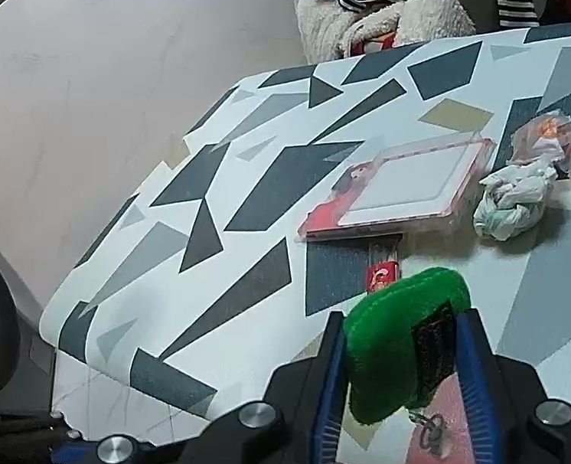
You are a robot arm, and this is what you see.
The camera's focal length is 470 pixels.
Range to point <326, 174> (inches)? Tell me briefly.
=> In camera coordinates, point <326, 174> has a depth of 18.8 inches.
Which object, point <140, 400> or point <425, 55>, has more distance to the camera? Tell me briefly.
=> Comparing how far point <140, 400> and point <425, 55> are from the camera, the farther is point <140, 400>.
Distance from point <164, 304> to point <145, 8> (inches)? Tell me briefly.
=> Going straight from point <145, 8> to point <164, 304> covers 38.8 inches.
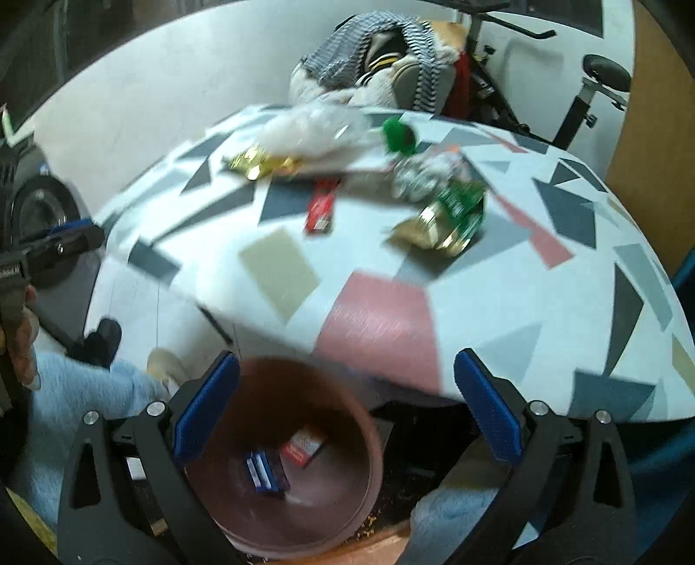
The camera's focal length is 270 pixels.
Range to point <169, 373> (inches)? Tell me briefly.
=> In camera coordinates, point <169, 373> has a depth of 21.4 inches.
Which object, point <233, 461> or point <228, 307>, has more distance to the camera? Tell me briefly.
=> Comparing how far point <233, 461> and point <228, 307> are from the camera, the farther is point <233, 461>.
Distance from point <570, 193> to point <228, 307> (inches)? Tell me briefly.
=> Going straight from point <228, 307> to point <570, 193> covers 18.0 inches.
